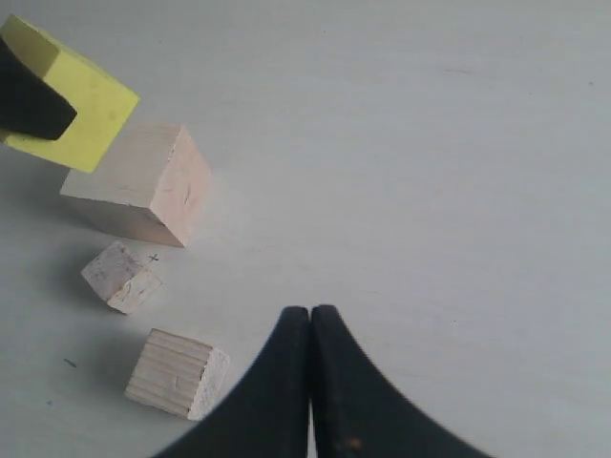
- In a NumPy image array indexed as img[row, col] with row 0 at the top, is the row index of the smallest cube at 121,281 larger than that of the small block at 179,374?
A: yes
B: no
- B
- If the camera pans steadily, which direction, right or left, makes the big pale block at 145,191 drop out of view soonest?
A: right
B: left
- A
